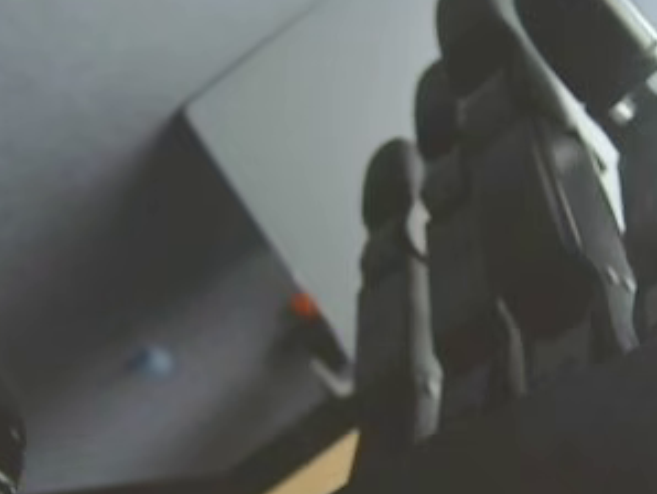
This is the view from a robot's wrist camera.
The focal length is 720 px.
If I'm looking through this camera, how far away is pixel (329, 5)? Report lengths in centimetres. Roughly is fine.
~34 cm
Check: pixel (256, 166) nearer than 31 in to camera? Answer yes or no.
Yes
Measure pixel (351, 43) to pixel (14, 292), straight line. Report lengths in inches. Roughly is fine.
~9 in
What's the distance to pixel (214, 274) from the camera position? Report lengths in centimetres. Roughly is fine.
~50 cm
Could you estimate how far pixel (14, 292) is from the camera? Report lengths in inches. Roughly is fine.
~16 in
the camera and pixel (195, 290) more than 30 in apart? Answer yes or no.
No
